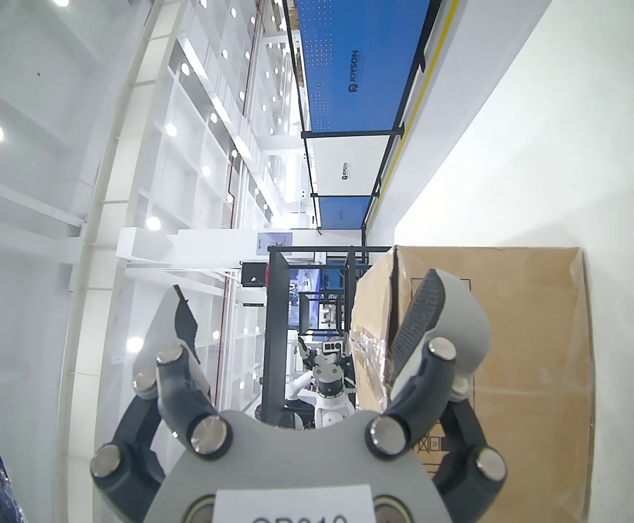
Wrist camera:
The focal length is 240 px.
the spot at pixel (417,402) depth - 6cm
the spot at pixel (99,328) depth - 314cm
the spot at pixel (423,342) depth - 8cm
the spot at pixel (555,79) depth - 20cm
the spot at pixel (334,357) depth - 57cm
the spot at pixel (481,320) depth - 8cm
